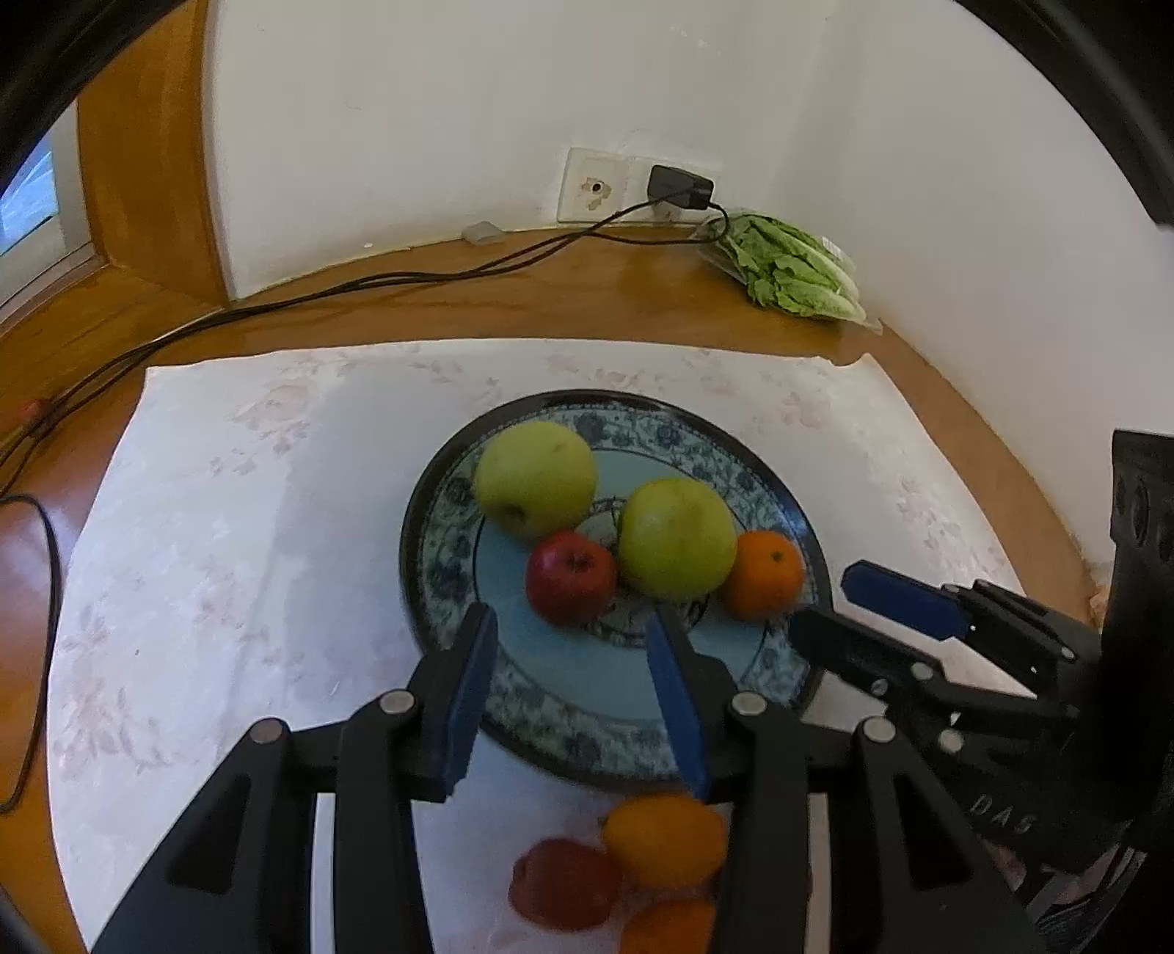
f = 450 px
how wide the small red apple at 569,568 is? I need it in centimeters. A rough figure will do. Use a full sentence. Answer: The small red apple at 569,568 is roughly 3 cm across.
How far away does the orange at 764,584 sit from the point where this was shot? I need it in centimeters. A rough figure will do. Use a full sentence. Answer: The orange at 764,584 is at a depth of 16 cm.
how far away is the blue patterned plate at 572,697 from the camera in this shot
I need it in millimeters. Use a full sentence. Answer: Along the camera's viewing axis, the blue patterned plate at 572,697 is 142 mm out.
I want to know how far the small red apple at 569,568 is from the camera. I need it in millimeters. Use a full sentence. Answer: The small red apple at 569,568 lies at roughly 141 mm from the camera.
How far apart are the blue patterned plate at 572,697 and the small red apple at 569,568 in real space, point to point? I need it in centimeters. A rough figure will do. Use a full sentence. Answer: In the real scene, the blue patterned plate at 572,697 and the small red apple at 569,568 are separated by 4 cm, point to point.
